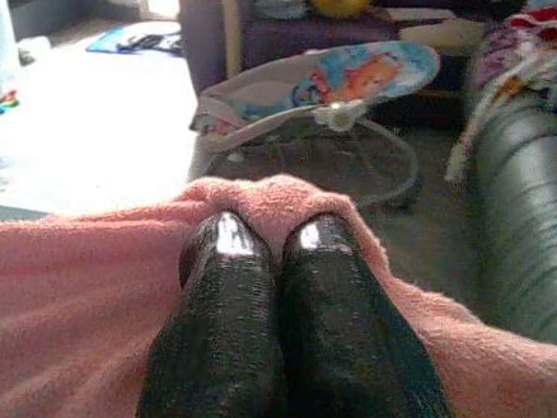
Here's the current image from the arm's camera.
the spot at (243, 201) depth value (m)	0.09
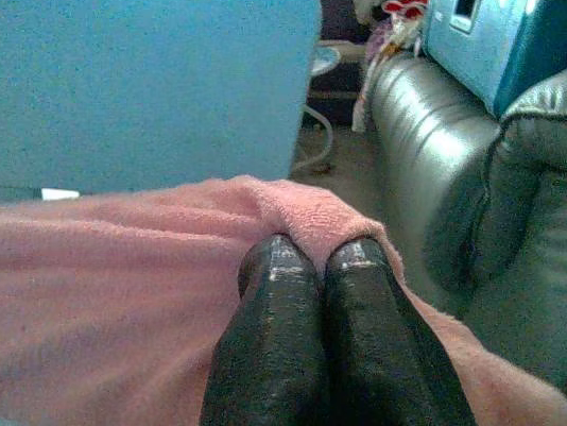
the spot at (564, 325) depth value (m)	0.37
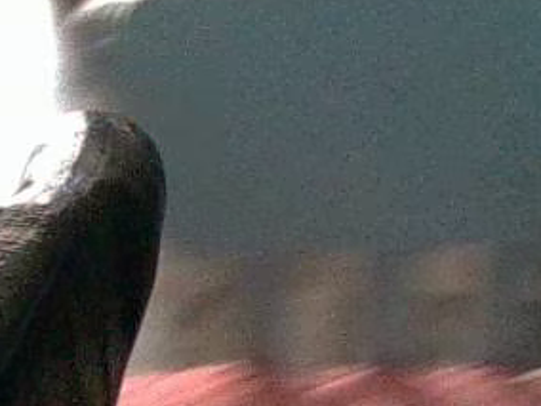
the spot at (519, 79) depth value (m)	0.49
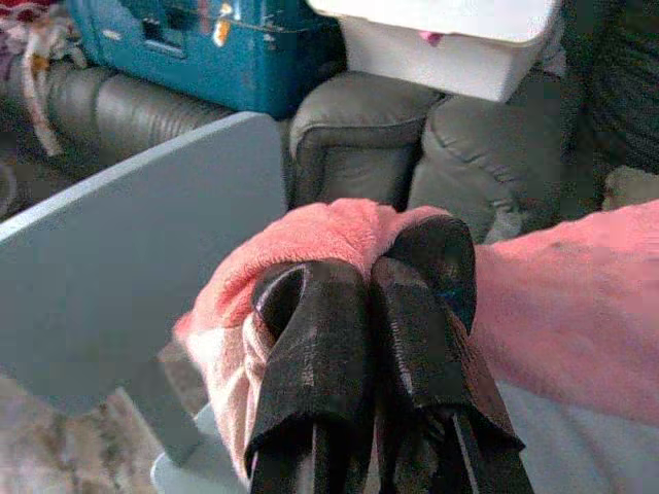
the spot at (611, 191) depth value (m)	0.78
